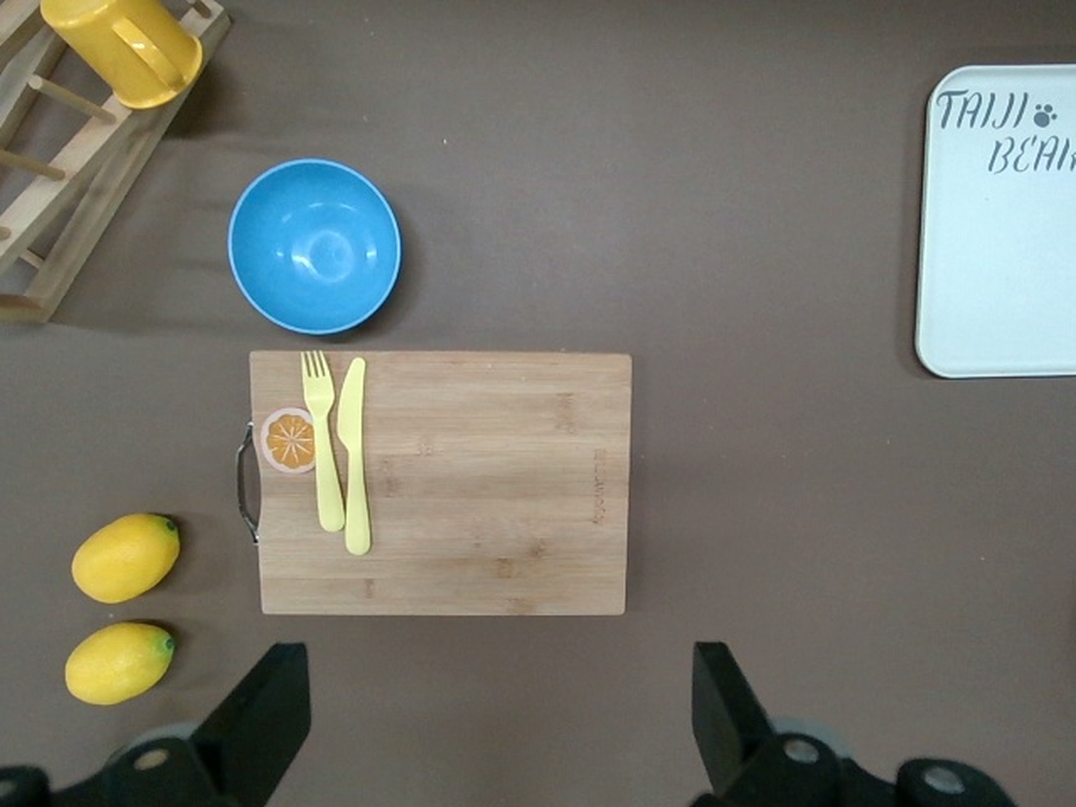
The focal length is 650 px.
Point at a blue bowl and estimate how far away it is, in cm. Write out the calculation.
Position in the image: (311, 234)
Endpoints: (314, 160), (314, 333)
Apparent span = 333 − 160 = 173 px
Physical span ≈ 13.5 cm
Distance from the camera = focal length × physical span ÷ apparent span = 650 × 13.5 ÷ 173 = 50.7 cm
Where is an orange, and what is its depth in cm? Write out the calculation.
Position in the image: (290, 427)
Endpoints: (287, 407), (287, 473)
Apparent span = 473 − 407 = 66 px
Physical span ≈ 5.7 cm
Distance from the camera = focal length × physical span ÷ apparent span = 650 × 5.7 ÷ 66 = 56.1 cm
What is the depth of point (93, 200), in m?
0.530
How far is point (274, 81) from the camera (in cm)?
54.3
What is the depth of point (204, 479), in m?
0.580
